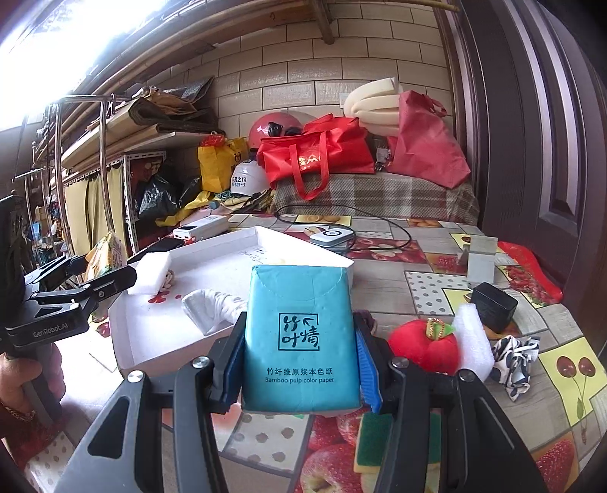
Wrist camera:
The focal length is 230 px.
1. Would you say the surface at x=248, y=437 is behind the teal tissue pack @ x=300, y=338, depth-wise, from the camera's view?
yes
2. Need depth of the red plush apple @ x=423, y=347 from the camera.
About 0.155 m from the camera.
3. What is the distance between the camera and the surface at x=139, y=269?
Close to 0.289 m.
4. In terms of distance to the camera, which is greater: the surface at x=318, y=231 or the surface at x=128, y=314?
The surface at x=318, y=231 sits farther back.
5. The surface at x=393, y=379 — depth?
I'd say 0.070 m.
